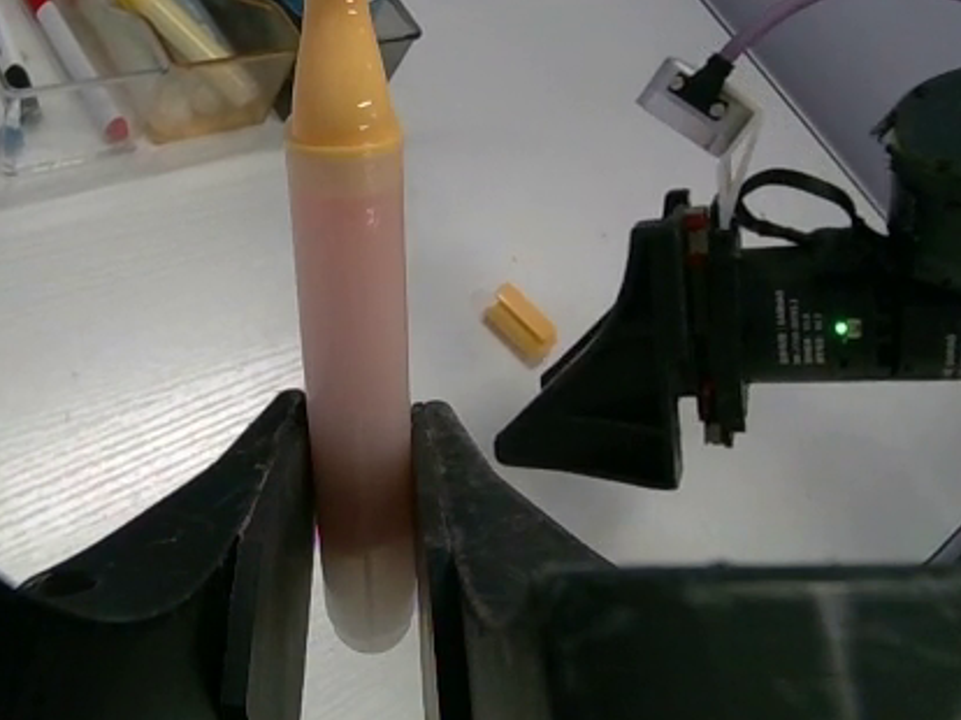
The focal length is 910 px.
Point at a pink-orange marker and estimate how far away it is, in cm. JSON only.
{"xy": [73, 56], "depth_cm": 48.5}
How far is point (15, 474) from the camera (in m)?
0.374
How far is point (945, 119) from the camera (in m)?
0.294
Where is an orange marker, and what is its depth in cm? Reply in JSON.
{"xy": [344, 140], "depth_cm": 10.3}
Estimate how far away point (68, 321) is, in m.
0.419
